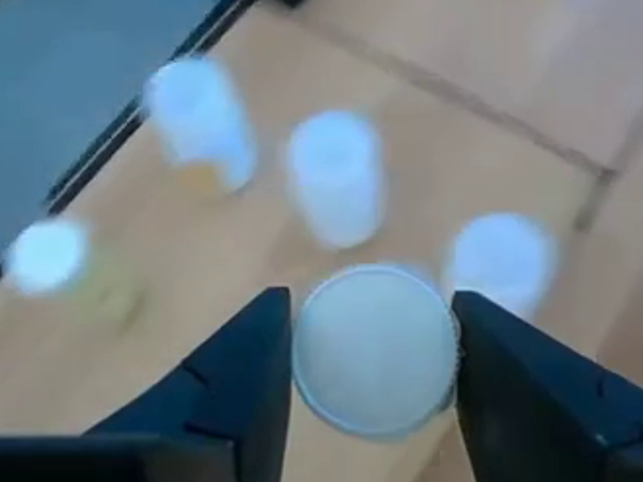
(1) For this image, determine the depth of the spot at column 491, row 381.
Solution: approx. 8.8 centimeters
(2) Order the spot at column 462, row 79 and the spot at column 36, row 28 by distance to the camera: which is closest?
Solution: the spot at column 462, row 79
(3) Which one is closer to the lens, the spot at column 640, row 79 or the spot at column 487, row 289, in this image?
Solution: the spot at column 487, row 289
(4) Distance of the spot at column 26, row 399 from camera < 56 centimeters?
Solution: yes
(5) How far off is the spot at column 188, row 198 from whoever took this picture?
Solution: approx. 28.9 centimeters
